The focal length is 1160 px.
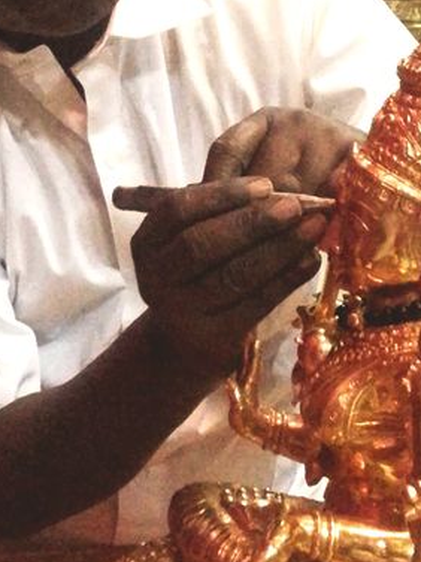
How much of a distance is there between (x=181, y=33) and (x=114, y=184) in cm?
18

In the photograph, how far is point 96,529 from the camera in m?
1.39

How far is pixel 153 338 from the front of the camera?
0.99 meters

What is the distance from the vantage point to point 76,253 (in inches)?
48.3

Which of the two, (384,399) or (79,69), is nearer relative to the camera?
(384,399)

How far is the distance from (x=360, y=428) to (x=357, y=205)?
18 cm

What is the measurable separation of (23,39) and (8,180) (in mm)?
148

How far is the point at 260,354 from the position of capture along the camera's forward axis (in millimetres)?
1022

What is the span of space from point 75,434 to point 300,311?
255 millimetres

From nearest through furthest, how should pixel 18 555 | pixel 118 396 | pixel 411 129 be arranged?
1. pixel 411 129
2. pixel 118 396
3. pixel 18 555

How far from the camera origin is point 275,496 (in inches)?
40.0

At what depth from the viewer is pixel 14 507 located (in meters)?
1.16

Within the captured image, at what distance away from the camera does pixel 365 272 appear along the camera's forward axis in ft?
2.92

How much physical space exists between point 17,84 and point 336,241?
0.45m

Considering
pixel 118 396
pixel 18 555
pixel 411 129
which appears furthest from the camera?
pixel 18 555

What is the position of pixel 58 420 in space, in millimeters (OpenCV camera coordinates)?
(-141, 129, 1088)

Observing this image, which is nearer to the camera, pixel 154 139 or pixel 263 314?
pixel 263 314

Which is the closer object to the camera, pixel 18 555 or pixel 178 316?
pixel 178 316

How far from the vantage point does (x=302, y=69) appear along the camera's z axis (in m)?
1.27

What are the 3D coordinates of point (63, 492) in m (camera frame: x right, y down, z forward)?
(-0.14, 0.20, 1.14)

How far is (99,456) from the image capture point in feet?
3.59

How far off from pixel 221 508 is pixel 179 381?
0.11m

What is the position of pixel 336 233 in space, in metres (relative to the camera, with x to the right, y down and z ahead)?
(0.10, -0.04, 0.89)
